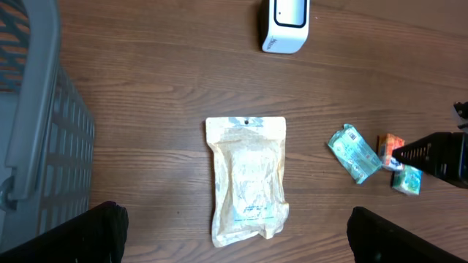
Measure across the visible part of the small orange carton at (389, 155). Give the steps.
Real span: about 8.0 cm
Endpoints: (389, 169), (390, 134)
Apparent span = sqrt((390 - 389)^2 + (169 - 134)^2) = 35 px
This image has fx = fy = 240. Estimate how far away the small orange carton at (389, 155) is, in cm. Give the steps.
Depth = focal length * real span / apparent span = 240 * 8.0 / 35 = 54.9 cm
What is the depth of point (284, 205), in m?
0.445
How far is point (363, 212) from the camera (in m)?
0.086
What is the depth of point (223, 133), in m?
0.445
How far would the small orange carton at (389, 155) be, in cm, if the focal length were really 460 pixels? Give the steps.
Depth = focal length * real span / apparent span = 460 * 8.0 / 35 = 105.1 cm
